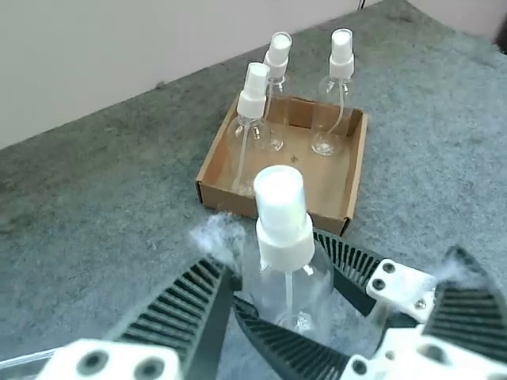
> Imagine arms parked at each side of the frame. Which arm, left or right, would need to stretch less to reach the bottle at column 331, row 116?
Right.
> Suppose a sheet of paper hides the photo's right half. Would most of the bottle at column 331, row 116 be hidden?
Yes.
